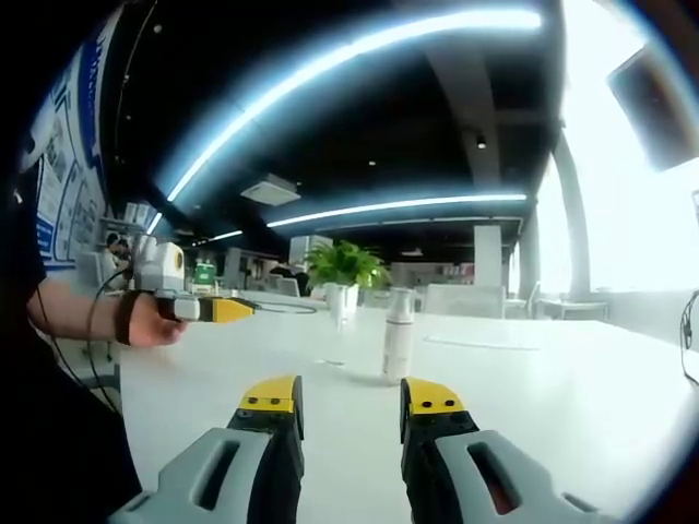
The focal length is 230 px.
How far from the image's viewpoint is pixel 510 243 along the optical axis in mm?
4869

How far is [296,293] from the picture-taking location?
10.105 ft

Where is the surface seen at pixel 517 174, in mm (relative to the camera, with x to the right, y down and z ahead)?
(2445, -1499, 2782)

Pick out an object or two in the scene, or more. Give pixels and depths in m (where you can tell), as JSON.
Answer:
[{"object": "clear bottle", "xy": [340, 304]}, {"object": "potted plant", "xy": [343, 265], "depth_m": 0.953}]

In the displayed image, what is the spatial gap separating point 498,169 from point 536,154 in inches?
26.82

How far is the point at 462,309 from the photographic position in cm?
115.8

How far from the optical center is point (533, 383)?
0.710ft

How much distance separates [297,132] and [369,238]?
3420mm

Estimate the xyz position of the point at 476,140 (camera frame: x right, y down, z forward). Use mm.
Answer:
(1416, -1581, 2239)

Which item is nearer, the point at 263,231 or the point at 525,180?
the point at 525,180

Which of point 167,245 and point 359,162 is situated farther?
point 359,162

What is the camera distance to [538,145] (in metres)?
2.077

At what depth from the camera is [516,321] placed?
0.815m

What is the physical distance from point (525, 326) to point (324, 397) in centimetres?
79.2

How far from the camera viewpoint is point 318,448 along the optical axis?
131 mm

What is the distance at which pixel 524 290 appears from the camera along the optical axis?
379.5 centimetres

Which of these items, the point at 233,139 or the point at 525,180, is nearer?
the point at 233,139

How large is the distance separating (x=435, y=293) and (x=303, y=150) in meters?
2.707
